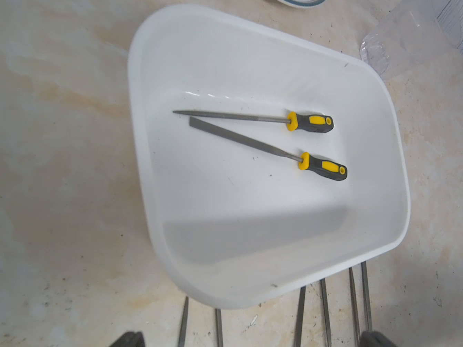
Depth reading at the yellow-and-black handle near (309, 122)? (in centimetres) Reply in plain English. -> I'd say 23.6 centimeters.
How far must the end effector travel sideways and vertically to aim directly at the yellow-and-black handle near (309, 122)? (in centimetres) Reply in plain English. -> Go 7.0 centimeters to the right and 4.9 centimeters up.
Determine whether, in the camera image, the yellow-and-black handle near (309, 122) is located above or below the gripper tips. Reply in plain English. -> The yellow-and-black handle near (309, 122) appears above the gripper tips in the camera image.
